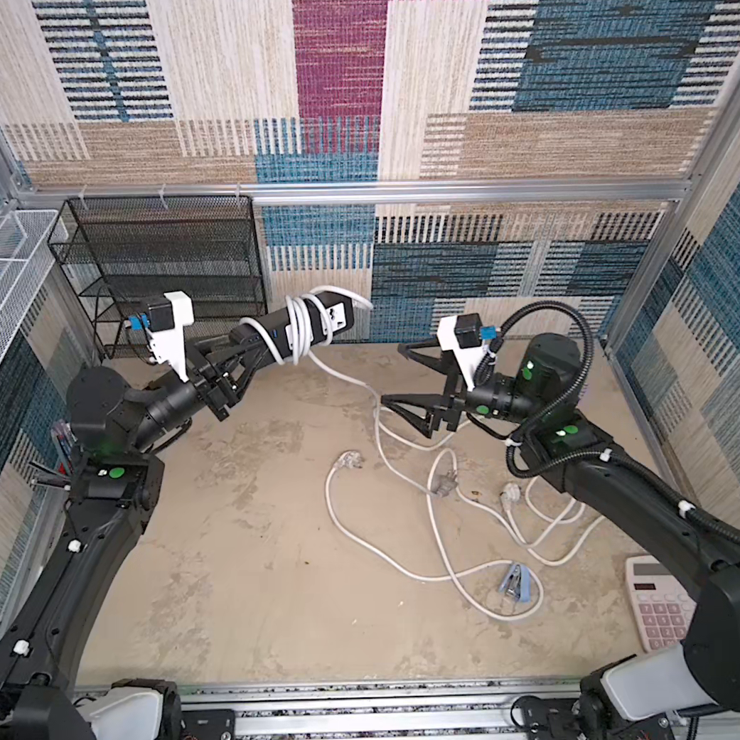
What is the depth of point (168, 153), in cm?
91.2
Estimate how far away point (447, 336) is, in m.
0.625
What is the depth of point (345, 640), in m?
0.834
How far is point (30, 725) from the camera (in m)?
0.381
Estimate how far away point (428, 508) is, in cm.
92.3
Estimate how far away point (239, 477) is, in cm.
102.2
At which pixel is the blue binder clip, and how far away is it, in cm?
(517, 583), 86.5 cm
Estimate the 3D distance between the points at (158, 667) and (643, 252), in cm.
116.6
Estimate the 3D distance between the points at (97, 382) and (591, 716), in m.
0.705
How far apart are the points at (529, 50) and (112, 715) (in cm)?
101.1
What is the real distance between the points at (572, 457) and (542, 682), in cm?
43.6
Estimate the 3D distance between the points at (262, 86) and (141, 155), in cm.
24.1
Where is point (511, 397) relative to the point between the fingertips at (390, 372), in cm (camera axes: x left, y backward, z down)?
-14.6, 4.5, 3.3
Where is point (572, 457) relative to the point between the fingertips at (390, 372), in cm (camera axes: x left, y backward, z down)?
-18.7, 12.3, 10.0
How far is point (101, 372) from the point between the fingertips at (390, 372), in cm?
35.6
